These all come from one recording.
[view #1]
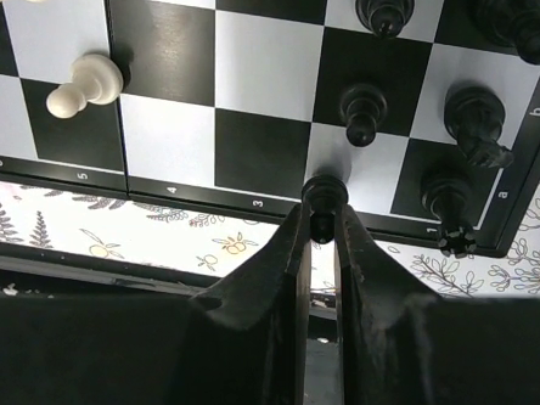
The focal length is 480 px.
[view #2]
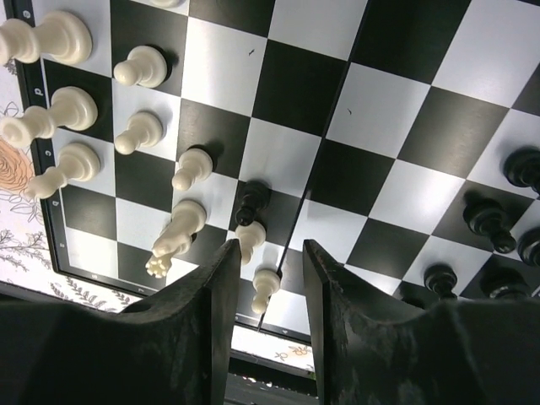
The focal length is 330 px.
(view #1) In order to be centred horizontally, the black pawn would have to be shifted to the left.
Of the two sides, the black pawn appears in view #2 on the right.
